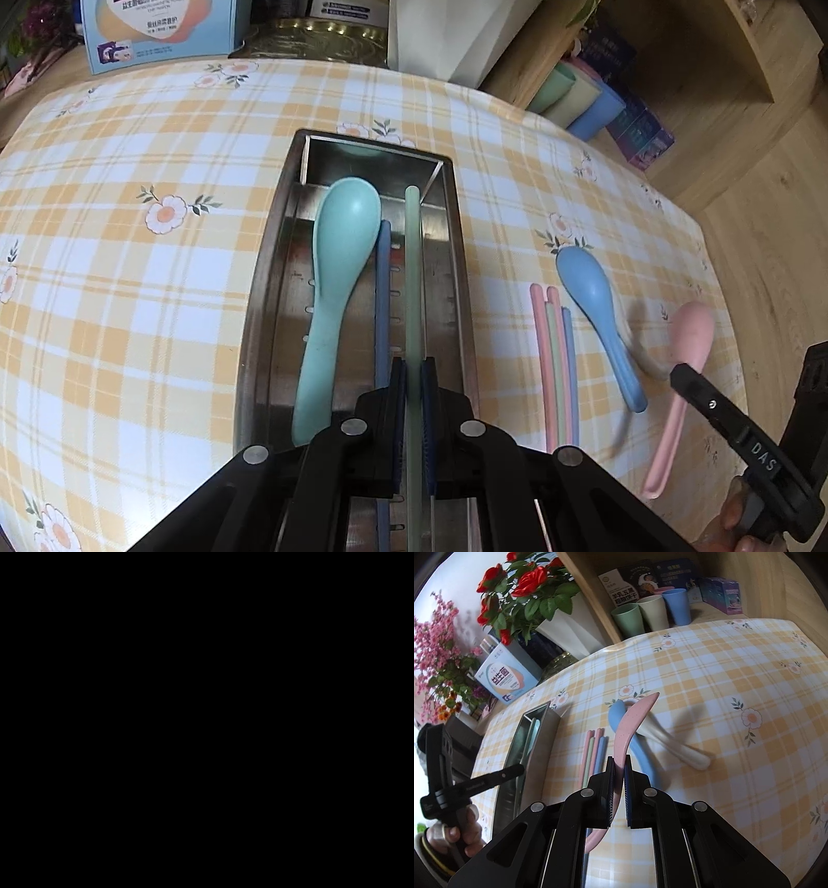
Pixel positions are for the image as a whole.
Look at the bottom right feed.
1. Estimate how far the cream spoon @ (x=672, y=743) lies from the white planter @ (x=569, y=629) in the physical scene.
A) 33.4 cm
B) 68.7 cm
A
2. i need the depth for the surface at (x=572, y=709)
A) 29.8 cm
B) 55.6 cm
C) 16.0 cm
A
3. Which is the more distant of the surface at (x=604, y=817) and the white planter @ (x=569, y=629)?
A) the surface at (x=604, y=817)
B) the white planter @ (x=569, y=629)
B
